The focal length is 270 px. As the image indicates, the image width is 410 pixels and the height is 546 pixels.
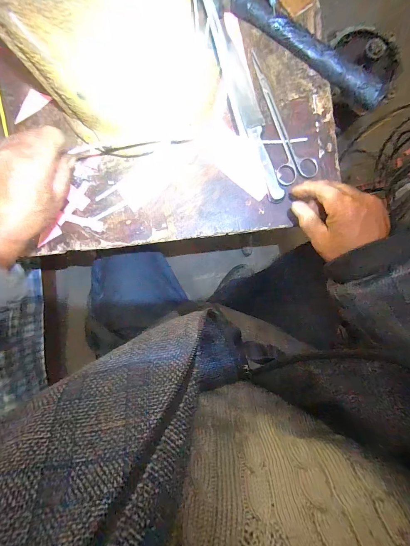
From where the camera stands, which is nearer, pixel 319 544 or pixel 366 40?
pixel 319 544

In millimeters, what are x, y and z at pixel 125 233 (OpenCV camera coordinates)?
(-124, -62, 416)

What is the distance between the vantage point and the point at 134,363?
0.543 feet

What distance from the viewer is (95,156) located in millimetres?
407

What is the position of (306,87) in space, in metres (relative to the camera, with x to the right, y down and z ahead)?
(0.158, -0.289, 0.412)

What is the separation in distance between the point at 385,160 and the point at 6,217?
120.1 cm

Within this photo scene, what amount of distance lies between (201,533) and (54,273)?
3.400 feet

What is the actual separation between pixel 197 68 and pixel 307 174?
227 millimetres

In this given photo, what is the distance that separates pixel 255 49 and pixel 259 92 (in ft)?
0.23

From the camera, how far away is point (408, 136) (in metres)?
0.93

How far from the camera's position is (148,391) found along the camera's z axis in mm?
154

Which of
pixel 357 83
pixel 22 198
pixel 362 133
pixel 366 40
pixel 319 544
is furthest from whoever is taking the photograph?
pixel 362 133

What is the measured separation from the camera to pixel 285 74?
413 mm

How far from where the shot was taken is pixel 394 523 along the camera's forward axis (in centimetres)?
15.7

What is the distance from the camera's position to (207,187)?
41.5 centimetres

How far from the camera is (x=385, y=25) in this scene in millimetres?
1116

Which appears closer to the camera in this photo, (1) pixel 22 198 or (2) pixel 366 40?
(1) pixel 22 198

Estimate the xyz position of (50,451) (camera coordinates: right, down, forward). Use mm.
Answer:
(-81, 94, 139)

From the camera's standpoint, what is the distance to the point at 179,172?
16.29 inches

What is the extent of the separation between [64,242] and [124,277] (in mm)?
175

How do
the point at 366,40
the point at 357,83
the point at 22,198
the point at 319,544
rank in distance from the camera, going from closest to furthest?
the point at 319,544 → the point at 22,198 → the point at 357,83 → the point at 366,40

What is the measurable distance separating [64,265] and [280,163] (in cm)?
91.5

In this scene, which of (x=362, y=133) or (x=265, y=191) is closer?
(x=265, y=191)
